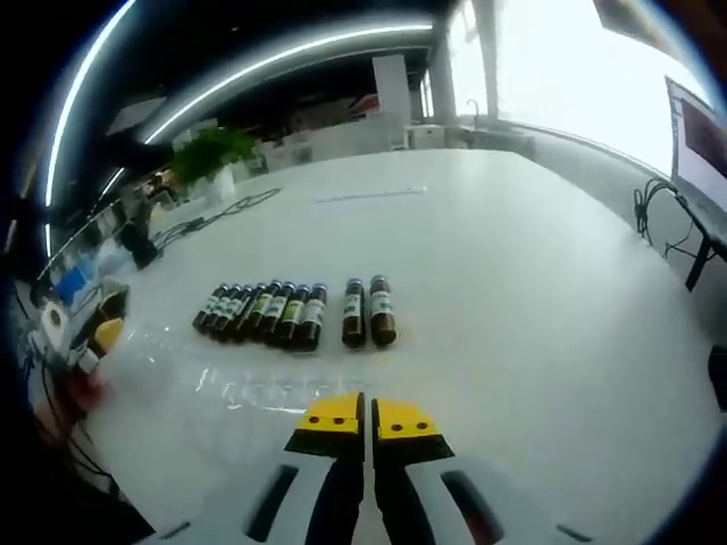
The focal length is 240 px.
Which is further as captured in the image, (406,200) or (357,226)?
(406,200)

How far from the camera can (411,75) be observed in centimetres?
384.7

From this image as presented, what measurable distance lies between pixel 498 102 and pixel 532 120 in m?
0.675

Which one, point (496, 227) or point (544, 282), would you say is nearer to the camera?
point (544, 282)

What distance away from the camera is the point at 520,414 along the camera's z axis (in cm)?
11.3

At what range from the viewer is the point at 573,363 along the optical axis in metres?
0.128

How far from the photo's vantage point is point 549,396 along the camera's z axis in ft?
0.381

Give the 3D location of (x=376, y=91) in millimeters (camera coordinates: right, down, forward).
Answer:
(17, -4106, 4033)

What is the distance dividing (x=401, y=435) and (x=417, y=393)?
0.236ft

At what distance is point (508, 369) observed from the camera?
14.2cm

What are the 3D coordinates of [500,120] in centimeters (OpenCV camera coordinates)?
(111.2, -142.6, 158.4)

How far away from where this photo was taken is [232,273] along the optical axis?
12.00 inches

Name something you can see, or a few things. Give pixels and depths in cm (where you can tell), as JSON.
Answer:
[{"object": "potted plant", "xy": [210, 153], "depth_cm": 62.1}, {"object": "white table", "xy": [511, 261], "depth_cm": 23.6}, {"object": "clear plastic box", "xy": [217, 380]}]

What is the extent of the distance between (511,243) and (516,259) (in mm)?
37

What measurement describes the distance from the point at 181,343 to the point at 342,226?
0.923ft

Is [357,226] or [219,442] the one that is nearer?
[219,442]

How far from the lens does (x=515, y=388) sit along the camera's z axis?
0.129 metres

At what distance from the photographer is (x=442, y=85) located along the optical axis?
3354mm
